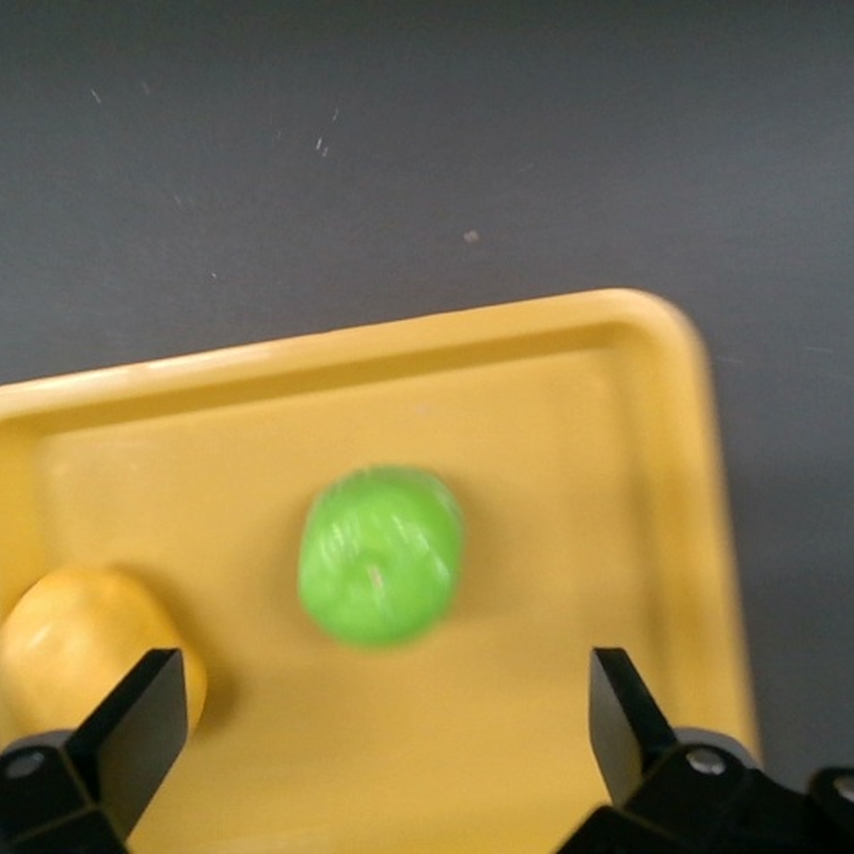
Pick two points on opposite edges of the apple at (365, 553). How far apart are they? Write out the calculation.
Actual size ≈ 6.1 cm
Endpoints: (301, 547), (460, 564)
Size in the image = √((460 - 301)² + (564 - 547)²) = 160 px
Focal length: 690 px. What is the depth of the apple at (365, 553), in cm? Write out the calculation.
Distance from the camera = focal length × actual size / size in the image = 690 × 6.1 / 160 = 26.3 cm
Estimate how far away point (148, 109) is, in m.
0.32
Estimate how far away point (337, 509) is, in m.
0.26
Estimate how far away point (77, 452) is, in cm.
32.7
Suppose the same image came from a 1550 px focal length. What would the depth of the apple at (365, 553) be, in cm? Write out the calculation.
Distance from the camera = focal length × actual size / size in the image = 1550 × 6.1 / 160 = 59.1 cm
